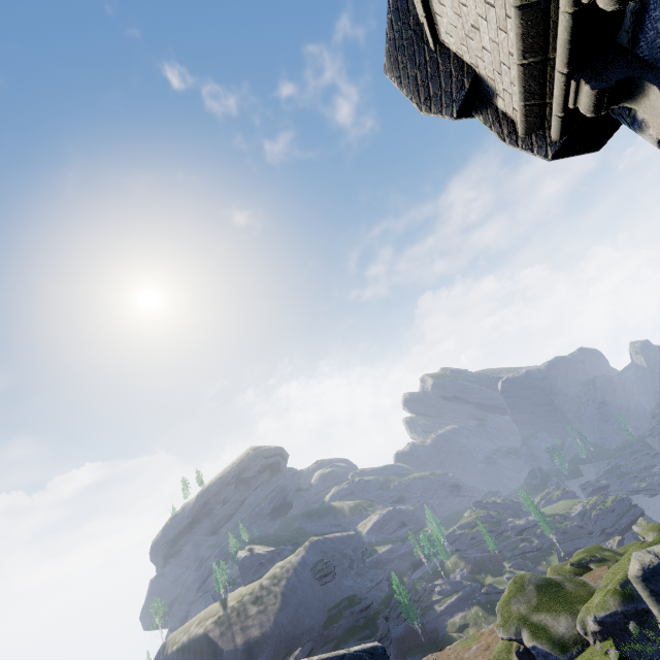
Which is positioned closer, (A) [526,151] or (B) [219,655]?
(A) [526,151]

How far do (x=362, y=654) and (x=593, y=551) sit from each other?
66816 mm

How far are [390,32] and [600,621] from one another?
38.5 metres

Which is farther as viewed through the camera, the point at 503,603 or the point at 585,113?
the point at 503,603

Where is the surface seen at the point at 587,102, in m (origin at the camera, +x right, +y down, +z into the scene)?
(2.24, -1.98, 2.87)

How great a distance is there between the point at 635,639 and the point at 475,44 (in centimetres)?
3713

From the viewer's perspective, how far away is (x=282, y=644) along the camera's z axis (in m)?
78.4

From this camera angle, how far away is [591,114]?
2.96 meters

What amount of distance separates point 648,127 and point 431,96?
8.45 ft

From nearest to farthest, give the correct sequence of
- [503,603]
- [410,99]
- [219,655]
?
[410,99] → [503,603] → [219,655]

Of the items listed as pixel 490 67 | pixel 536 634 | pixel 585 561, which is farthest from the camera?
pixel 585 561

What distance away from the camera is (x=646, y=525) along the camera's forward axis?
5031cm

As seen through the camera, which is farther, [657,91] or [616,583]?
[616,583]

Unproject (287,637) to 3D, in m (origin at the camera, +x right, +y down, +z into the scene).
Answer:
(-10.34, 74.39, 79.75)

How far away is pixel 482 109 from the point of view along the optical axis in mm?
4234

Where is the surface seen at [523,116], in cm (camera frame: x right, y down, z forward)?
(209, -231, 357)

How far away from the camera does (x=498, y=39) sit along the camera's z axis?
312 cm

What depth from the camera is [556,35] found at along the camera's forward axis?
2.66 m

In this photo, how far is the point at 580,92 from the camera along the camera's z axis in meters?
2.90

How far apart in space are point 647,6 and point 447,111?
2.31m

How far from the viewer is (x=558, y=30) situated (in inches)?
100

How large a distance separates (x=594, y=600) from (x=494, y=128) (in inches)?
1502

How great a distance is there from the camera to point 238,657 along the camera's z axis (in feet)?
252
